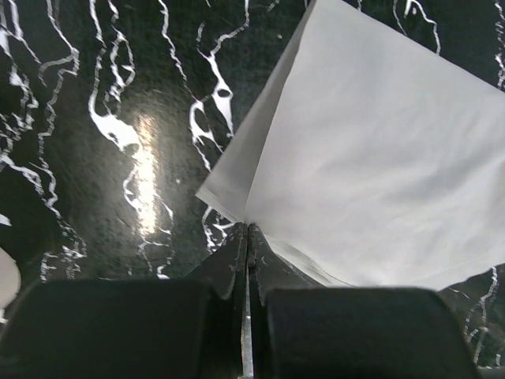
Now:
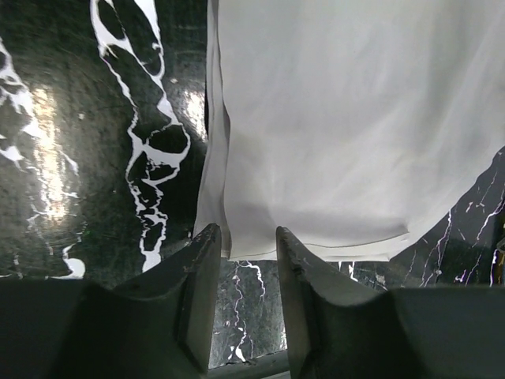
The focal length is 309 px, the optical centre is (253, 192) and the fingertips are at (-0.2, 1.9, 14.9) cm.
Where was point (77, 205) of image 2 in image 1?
[170, 239]
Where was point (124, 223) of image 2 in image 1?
[198, 254]
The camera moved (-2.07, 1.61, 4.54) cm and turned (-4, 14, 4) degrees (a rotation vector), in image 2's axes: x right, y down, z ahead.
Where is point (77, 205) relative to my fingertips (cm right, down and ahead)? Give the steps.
In image 1: (170, 239)
Lens distortion: small
Without the rotation = (170, 239) rotated by (4, -14, -4) degrees = (86, 230)
Disparity in y = 230 − 205 = 25 px
Pixels from centre = 230 − 192 = 38 px
Depth = (focal length × move down − pixels from centre × move ahead) / disparity = (309 × 1.61 − 38 × 4.54) / 25 = (497.49 − 172.52) / 25 = 324.97 / 25 = 13.0 cm
Right of the camera = (x − centre x) × depth / focal length = (77 − 253) × 13.0 / 309 = -7.4 cm
Down from the camera = (y − centre y) × depth / focal length = (205 − 192) × 13.0 / 309 = 0.5 cm
Offset = (right, down, depth) − fingertips = (-7.4, 0.5, 13.0) − (-0.2, 1.9, 14.9) = (-7.2, -1.4, -1.9) cm
Between the fingers? no
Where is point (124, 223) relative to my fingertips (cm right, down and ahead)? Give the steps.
In image 1: (198, 254)
Lens distortion: small
Without the rotation = (198, 254) rotated by (4, -14, -4) degrees = (120, 242)
Disparity in y = 242 − 223 = 19 px
Pixels from centre = 242 − 192 = 50 px
Depth = (focal length × move down − pixels from centre × move ahead) / disparity = (309 × 1.61 − 50 × 4.54) / 19 = (497.49 − 227) / 19 = 270.49 / 19 = 14.2 cm
Right of the camera = (x − centre x) × depth / focal length = (124 − 253) × 14.2 / 309 = -5.9 cm
Down from the camera = (y − centre y) × depth / focal length = (223 − 192) × 14.2 / 309 = 1.4 cm
Offset = (right, down, depth) − fingertips = (-5.9, 1.4, 14.2) − (-0.2, 1.9, 14.9) = (-5.7, -0.5, -0.7) cm
Between the fingers? no
